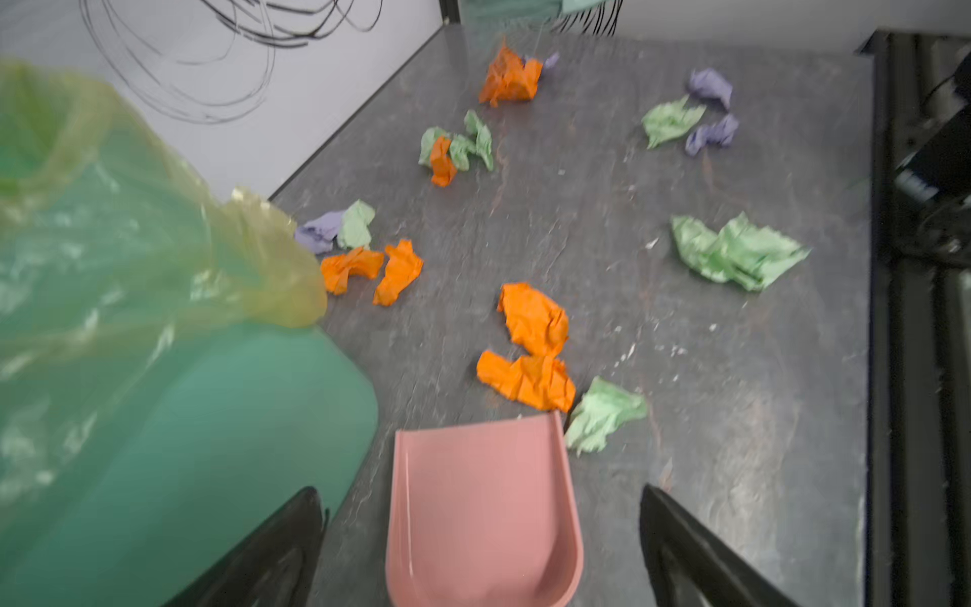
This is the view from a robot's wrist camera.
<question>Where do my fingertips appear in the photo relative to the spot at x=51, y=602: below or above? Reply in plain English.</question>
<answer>The fingertips appear above the spot at x=51, y=602 in the photo.</answer>
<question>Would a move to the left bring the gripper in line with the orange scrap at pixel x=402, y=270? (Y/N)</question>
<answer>Y.</answer>
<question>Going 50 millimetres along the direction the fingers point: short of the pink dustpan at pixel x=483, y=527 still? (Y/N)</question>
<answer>Y.</answer>
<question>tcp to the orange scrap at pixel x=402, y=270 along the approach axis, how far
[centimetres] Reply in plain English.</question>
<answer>The remaining forward travel before the fingers are even with the orange scrap at pixel x=402, y=270 is 30.6 centimetres.</answer>
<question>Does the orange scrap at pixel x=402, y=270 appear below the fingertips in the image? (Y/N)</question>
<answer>N.</answer>
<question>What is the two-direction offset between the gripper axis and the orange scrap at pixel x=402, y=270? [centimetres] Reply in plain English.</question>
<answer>The sideways and vertical offset from the gripper's axis to the orange scrap at pixel x=402, y=270 is 8.6 centimetres to the left and 5.1 centimetres down.</answer>
